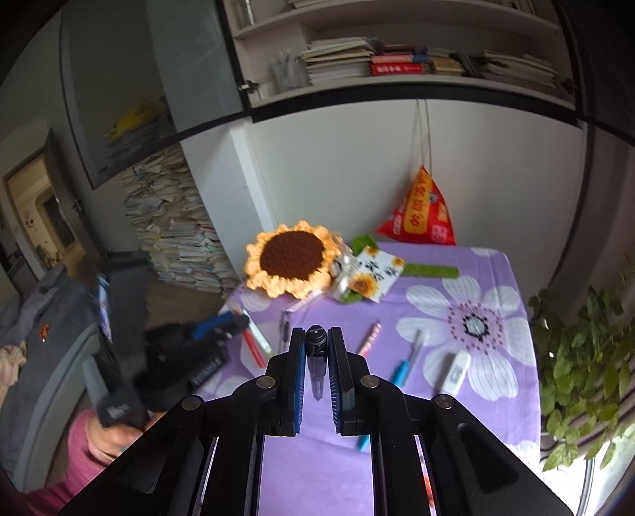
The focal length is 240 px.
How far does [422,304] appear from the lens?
1.272ft

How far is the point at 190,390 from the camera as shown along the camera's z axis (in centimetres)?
13.7

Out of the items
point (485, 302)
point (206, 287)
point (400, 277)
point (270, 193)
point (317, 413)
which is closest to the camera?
point (317, 413)

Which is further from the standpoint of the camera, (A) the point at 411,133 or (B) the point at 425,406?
(A) the point at 411,133

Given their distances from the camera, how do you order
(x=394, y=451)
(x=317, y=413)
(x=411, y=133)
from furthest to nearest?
1. (x=411, y=133)
2. (x=317, y=413)
3. (x=394, y=451)

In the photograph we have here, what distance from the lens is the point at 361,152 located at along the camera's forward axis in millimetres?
603

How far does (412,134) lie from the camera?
1.711 feet

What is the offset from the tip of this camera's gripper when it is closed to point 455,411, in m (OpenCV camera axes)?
(0.042, 0.007, -0.072)

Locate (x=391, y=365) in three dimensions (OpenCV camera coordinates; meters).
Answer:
(0.108, 0.134, 0.319)

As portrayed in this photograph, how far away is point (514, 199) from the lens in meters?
0.51

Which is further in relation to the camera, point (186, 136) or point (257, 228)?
point (257, 228)

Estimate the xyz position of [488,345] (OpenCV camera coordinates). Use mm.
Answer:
(265, 113, 293)

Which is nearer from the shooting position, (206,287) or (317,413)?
(317,413)

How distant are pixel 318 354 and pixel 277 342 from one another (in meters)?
0.20

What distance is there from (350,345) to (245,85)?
74.1 cm

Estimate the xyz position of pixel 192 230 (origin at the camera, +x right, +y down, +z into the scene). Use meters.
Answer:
(-0.608, -0.205, 1.094)

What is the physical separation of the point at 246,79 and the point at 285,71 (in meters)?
0.13

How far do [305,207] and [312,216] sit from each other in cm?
3.8

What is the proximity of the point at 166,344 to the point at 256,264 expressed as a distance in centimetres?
30.3

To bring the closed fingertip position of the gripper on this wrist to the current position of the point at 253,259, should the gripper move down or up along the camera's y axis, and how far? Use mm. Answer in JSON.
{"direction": "up", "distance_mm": 61}

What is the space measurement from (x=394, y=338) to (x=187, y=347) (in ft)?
0.95

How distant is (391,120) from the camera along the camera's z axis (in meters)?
0.52

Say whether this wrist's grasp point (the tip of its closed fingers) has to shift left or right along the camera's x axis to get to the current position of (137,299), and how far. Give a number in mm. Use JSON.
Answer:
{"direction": "left", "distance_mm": 109}

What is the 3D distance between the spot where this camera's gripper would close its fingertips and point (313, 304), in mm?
312

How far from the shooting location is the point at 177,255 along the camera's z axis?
50.73 inches

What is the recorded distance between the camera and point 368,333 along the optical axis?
37.0 cm

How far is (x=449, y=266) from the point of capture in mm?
434
